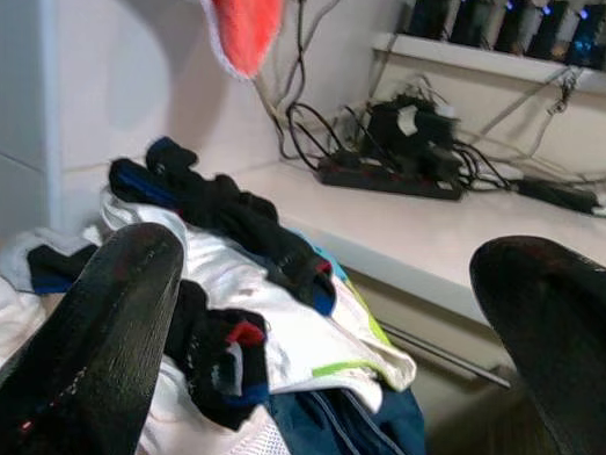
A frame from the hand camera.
Question: Give a pixel on a blue garment, and its distance along the optical axis in metres.
Answer: [352, 447], 0.300 m

Question: What distance separates the surface at [305, 51] from the camera? Tell me briefly.
Answer: Somewhere near 0.740 m.

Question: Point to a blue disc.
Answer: I don't see any blue disc in this image.

Question: Of the surface at [184, 405] and the surface at [107, 368], which one is farther from the camera? Tell me briefly.
Answer: The surface at [184, 405].

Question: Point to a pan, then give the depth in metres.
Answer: I can't answer that: there isn't a pan in the photo.

